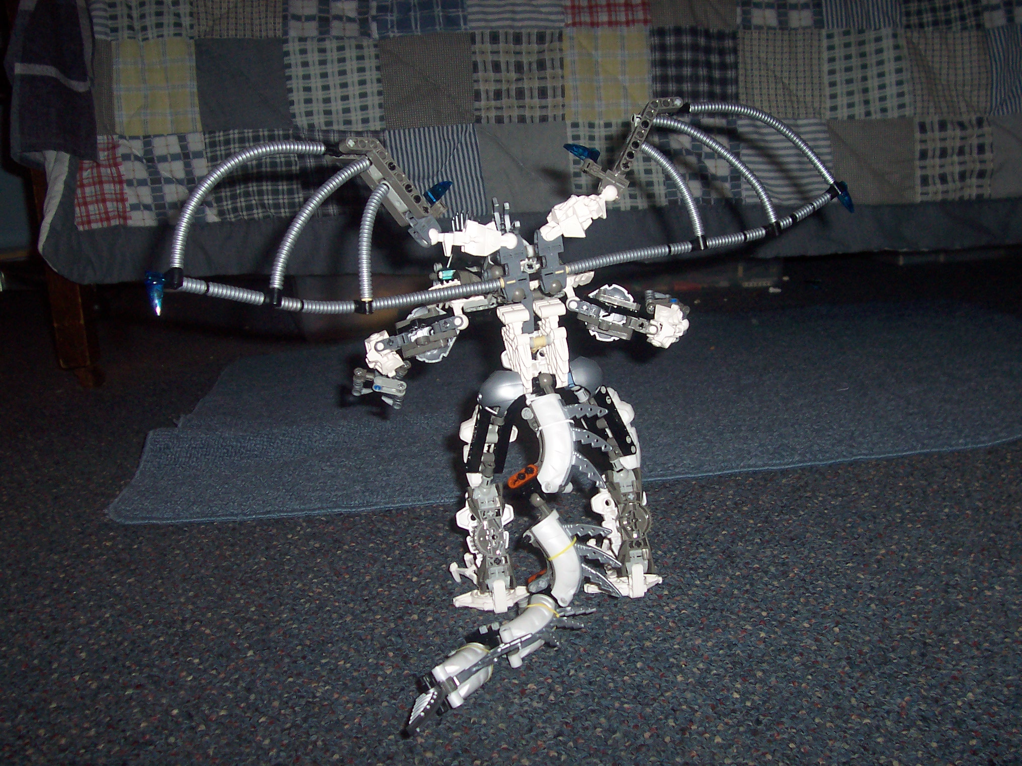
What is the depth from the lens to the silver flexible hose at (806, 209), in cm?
73.9
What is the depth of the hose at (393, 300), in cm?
61.6
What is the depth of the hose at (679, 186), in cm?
70.2
